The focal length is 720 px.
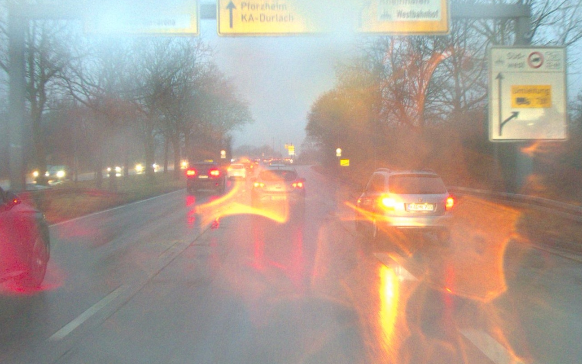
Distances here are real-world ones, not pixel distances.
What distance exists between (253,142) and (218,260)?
349cm

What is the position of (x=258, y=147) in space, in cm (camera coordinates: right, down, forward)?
(-98, -97, 2163)

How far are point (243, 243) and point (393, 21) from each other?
7698 mm

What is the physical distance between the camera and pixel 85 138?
69.7 feet

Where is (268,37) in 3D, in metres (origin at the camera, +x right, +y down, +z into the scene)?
(-0.66, -4.04, 21.28)

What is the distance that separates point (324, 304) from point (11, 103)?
10.7 m

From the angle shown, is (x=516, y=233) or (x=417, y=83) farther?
(x=417, y=83)

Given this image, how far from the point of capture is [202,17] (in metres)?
21.2

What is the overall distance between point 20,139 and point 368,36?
1066 cm

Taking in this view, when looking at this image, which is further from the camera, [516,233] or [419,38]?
[419,38]

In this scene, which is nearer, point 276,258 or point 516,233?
point 516,233

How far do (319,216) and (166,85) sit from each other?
5.88 metres

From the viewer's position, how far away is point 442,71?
21708mm

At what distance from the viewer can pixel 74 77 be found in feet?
69.2

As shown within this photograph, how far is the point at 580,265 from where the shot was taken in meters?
21.4

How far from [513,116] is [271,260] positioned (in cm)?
833

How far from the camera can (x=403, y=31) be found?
21.4 metres

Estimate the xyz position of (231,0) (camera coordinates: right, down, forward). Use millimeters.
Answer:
(-1754, -5079, 21197)

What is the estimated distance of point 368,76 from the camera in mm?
21560

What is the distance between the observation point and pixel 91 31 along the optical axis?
69.2ft

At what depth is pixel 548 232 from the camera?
15619mm
